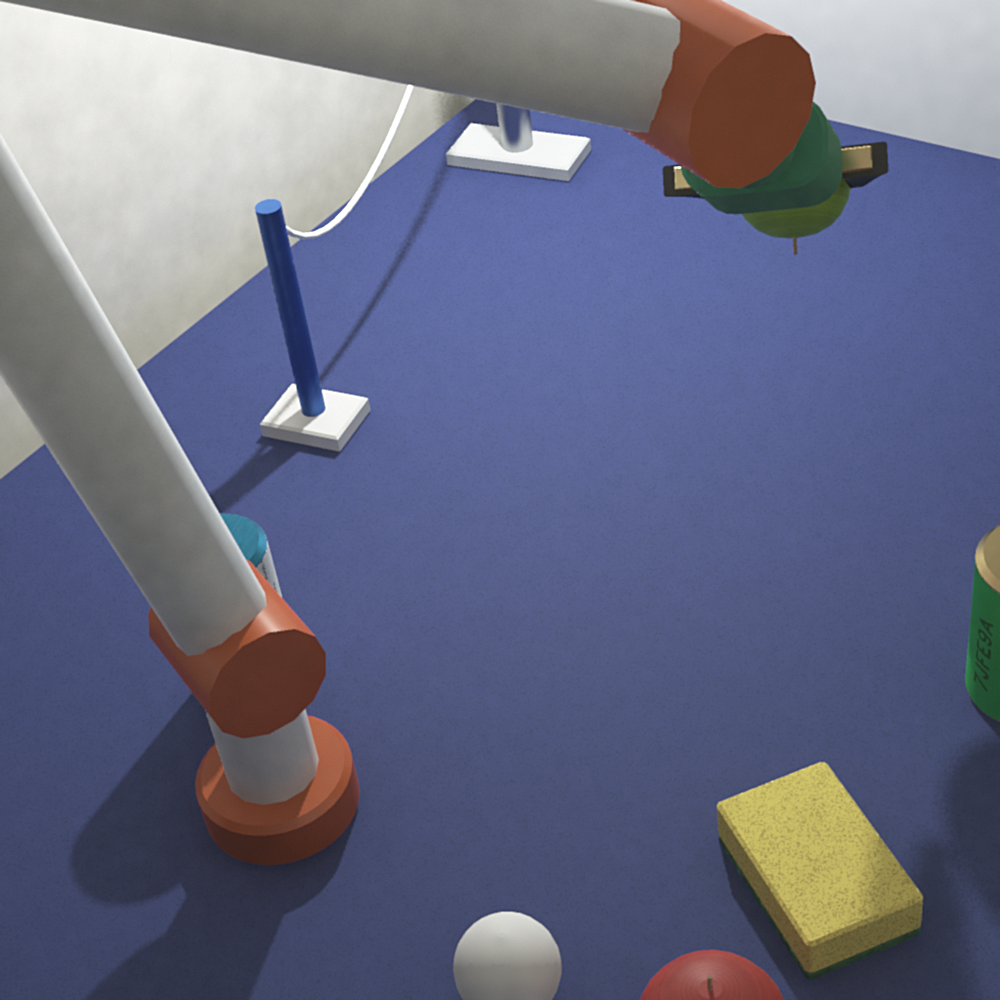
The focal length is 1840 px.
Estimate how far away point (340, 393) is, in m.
1.378
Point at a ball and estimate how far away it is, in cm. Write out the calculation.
Pixel: (507, 960)
Edge pixels: (455, 956), (559, 956)
Size in the image = 559 − 455 = 104 px
Physical size ≈ 5.4 cm
Distance = focal length × physical size / size in the image = 1840 × 5.4 / 104 = 95.5 cm
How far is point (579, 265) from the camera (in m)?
1.498
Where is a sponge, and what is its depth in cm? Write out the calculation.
Pixel: (819, 870)
Edge pixels: (766, 784), (874, 953)
Size in the image = √((874 − 766)² + (953 − 784)²) = 201 px
Physical size ≈ 10.9 cm
Distance = focal length × physical size / size in the image = 1840 × 10.9 / 201 = 99.8 cm
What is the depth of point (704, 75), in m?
0.773
